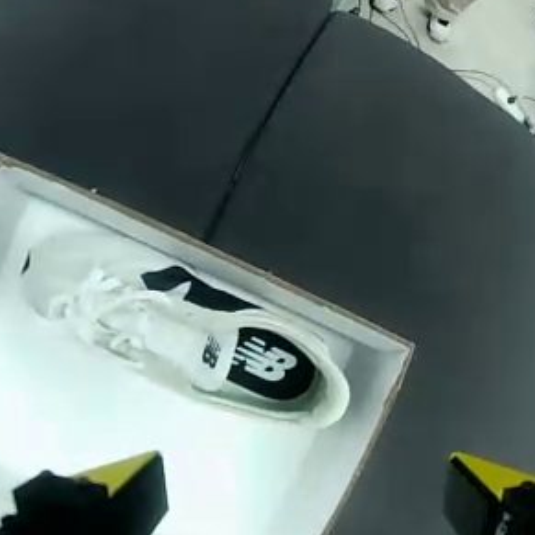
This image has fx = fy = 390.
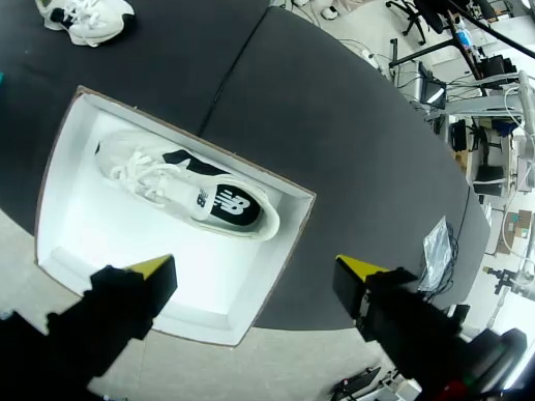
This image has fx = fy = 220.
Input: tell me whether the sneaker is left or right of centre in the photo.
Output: left
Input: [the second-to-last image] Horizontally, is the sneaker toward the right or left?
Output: right
